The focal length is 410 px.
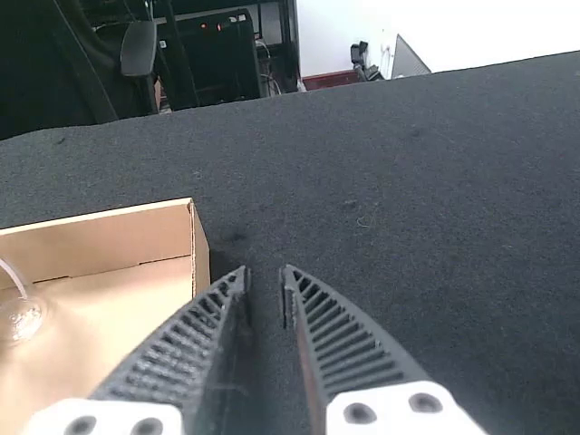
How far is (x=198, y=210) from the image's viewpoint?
30.8 centimetres

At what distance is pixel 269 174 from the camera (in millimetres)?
326

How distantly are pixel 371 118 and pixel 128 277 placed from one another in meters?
0.236

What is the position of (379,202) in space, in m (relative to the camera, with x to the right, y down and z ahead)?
(0.068, -0.007, 0.298)

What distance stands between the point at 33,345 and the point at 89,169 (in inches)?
6.14

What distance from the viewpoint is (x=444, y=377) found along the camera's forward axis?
215 mm

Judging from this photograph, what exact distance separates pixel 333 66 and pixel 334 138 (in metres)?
1.130

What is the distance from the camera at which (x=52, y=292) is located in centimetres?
27.0

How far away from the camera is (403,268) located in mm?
260

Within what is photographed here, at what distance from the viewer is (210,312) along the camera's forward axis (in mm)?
108

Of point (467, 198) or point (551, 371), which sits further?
point (467, 198)

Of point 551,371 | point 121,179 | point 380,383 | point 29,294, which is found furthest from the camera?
point 121,179

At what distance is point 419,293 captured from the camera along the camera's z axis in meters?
0.248

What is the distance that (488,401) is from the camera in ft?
0.676

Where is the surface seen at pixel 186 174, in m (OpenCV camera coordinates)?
(-0.080, -0.030, 0.334)

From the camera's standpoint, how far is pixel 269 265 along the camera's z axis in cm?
27.0

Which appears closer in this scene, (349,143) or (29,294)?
(29,294)

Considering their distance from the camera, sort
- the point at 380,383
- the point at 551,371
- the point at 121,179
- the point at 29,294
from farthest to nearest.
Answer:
the point at 121,179, the point at 29,294, the point at 551,371, the point at 380,383

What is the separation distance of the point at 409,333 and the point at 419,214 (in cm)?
9.0

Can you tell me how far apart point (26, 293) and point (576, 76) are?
47.9 centimetres

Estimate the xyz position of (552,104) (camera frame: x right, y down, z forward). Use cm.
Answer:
(22.7, -9.1, 35.1)

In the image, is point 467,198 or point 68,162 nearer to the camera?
point 467,198

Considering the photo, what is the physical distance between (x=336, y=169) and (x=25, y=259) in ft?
0.730
